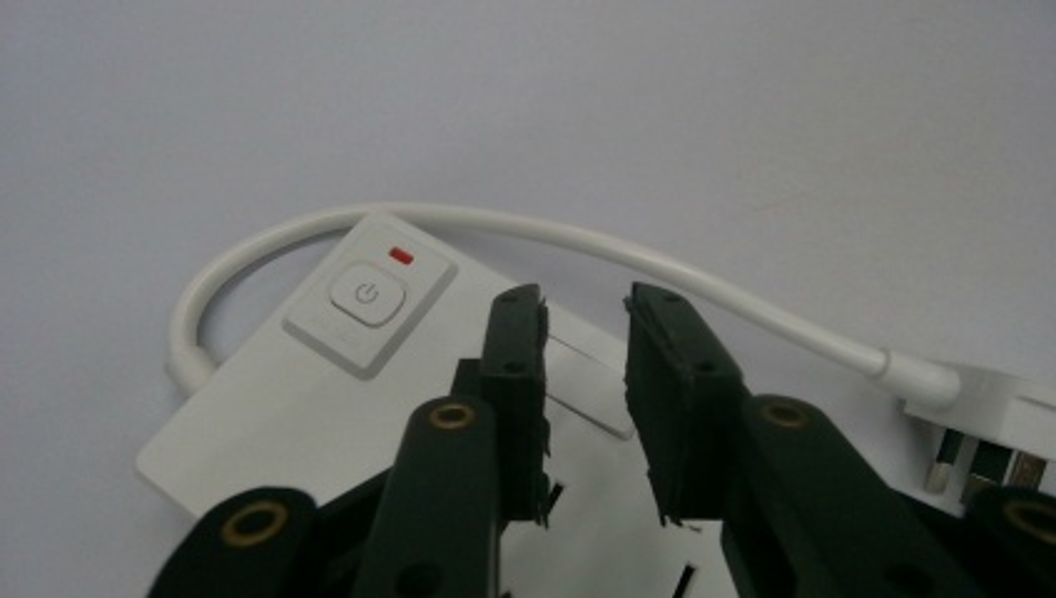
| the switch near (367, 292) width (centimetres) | 1.3 |
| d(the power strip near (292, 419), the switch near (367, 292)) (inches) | 1.4 |
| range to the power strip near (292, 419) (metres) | 0.123 |
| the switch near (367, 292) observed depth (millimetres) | 137 |
